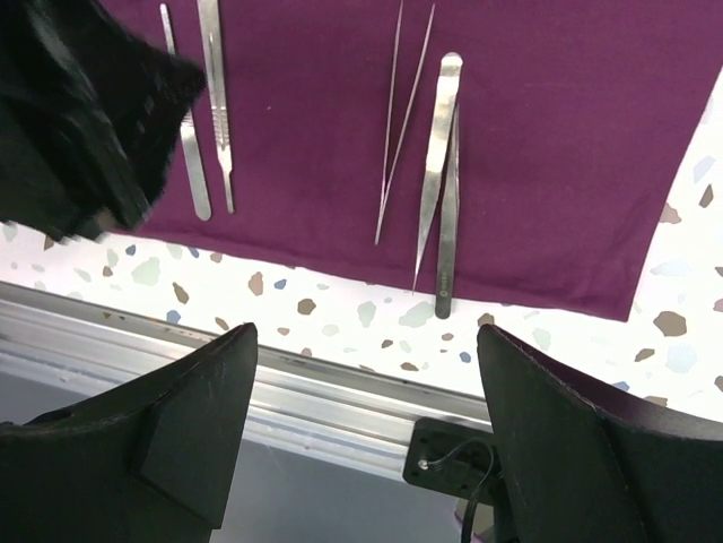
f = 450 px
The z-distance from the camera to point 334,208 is 277 millimeters.
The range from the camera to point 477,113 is 236 millimeters.
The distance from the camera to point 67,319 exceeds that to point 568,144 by 147 millimeters.
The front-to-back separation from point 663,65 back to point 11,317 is 187 millimeters.
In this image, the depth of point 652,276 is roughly 259 millimeters.
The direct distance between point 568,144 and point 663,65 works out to 52 millimeters.
